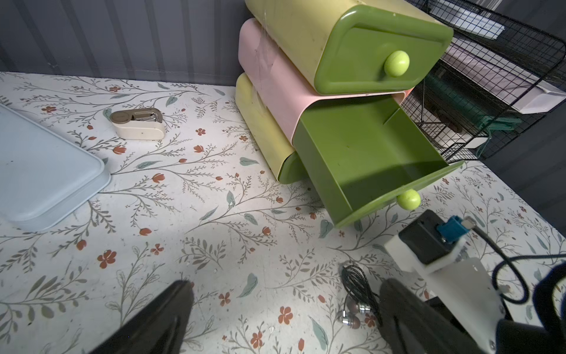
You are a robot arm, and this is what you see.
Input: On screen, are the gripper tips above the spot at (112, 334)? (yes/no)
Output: yes
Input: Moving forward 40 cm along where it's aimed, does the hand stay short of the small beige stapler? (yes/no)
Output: no
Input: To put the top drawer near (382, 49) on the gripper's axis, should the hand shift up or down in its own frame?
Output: up
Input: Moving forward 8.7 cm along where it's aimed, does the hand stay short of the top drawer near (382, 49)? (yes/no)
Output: yes
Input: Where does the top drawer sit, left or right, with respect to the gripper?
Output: right
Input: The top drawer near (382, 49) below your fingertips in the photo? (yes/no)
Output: no
